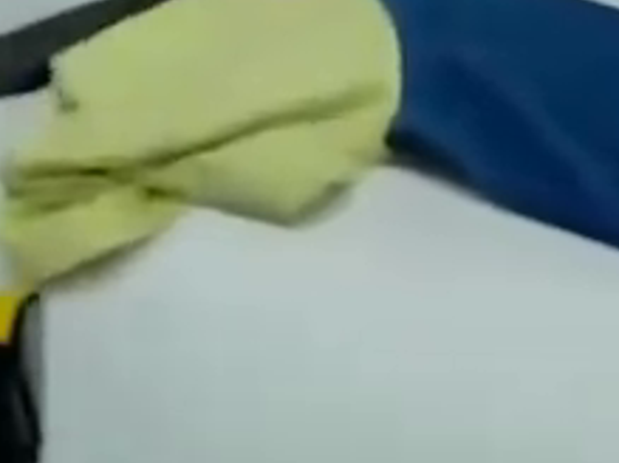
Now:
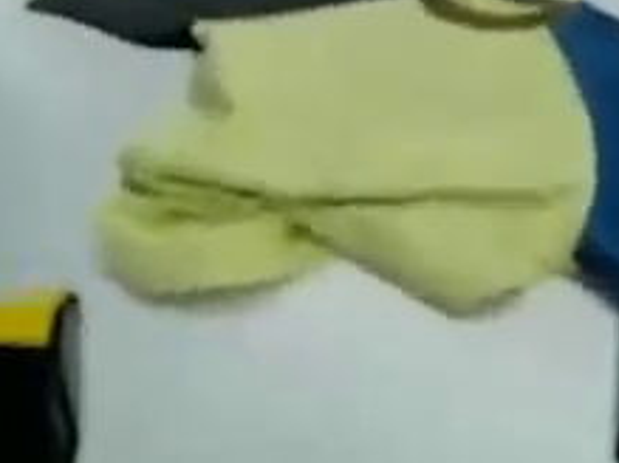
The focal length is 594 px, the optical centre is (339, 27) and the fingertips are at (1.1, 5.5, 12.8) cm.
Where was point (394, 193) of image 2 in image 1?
[221, 135]
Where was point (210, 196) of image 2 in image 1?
[68, 182]
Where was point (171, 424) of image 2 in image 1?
[78, 385]
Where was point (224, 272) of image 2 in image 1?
[95, 243]
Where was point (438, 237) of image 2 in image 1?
[266, 162]
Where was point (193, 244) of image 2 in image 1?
[66, 228]
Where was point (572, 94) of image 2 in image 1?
[377, 11]
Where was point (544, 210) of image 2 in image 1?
[357, 112]
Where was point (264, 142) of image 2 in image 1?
[106, 126]
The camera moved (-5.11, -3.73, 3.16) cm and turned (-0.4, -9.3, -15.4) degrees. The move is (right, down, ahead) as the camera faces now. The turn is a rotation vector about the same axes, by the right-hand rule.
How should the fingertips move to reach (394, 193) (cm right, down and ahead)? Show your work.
Match in image 1: (221, 135)
Lens distortion: small
Without the rotation = (221, 135) rotated by (0.4, 9.3, 15.4) degrees = (295, 107)
Disparity in x = 295 - 394 = -99 px
Pixels from centre = 295 - 339 = -44 px
Depth = (focal length · move right - pixels from centre · move ahead) / disparity = (594 · (-5.11) - (-44) · 3.16) / (-99) = (-3035.34 - (-139.04)) / (-99) = -2896.3 / (-99) = 29.3 cm
Right of the camera ≈ 2.8 cm
Down from the camera ≈ 8.4 cm
Offset = (right, down, depth) - fingertips = (2.8, 8.4, 29.3) - (1.1, 5.5, 12.8) = (1.7, 2.9, 16.5) cm
Between the fingers? no
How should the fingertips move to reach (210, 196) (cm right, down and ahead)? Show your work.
Match in image 1: (68, 182)
Lens distortion: significant, but it mostly cancels in the depth
Without the rotation = (68, 182) rotated by (0.4, 9.3, 15.4) degrees = (148, 108)
Disparity in y = 108 - 196 = -88 px
Pixels from centre = 108 - 27 = 81 px
Depth = (focal length · move down - pixels from centre · move ahead) / disparity = (594 · (-3.73) - 81 · 3.16) / (-88) = (-2215.62 - 255.96) / (-88) = -2471.58 / (-88) = 28.1 cm
Right of the camera ≈ -6.4 cm
Down from the camera ≈ 8.4 cm
Offset = (right, down, depth) - fingertips = (-6.4, 8.4, 28.1) - (1.1, 5.5, 12.8) = (-7.5, 2.9, 15.3) cm
Between the fingers? no
